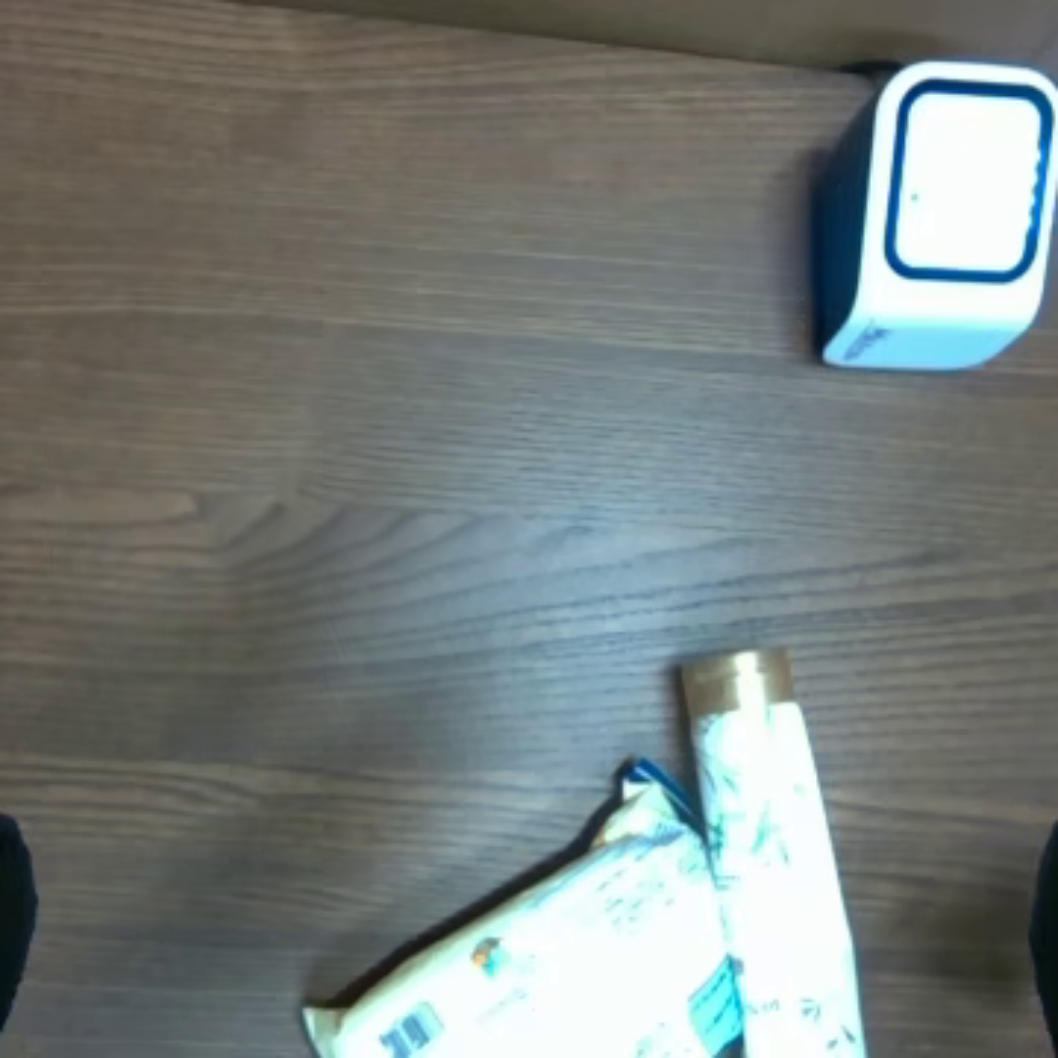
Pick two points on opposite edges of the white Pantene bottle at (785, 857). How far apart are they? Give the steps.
Real size: about 4.9 cm
Edges: (716, 870), (829, 849)
Size in the image = sqrt((829 - 716)^2 + (870 - 849)^2) = 115 px
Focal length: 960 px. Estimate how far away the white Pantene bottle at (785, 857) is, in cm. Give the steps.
Depth = focal length * real size / size in the image = 960 * 4.9 / 115 = 40.9 cm
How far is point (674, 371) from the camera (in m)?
0.478
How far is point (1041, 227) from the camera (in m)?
0.426
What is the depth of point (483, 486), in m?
0.461
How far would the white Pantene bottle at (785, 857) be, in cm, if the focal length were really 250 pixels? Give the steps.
Depth = focal length * real size / size in the image = 250 * 4.9 / 115 = 10.7 cm
